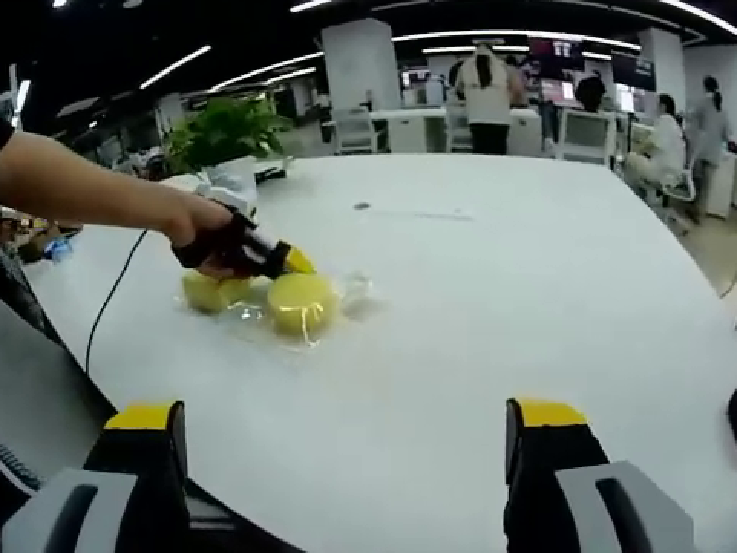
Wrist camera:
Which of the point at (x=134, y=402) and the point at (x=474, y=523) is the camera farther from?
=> The point at (x=134, y=402).
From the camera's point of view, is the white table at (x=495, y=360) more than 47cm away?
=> Nope.
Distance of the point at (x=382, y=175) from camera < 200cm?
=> Yep.
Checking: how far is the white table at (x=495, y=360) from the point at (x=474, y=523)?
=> 15.9cm.
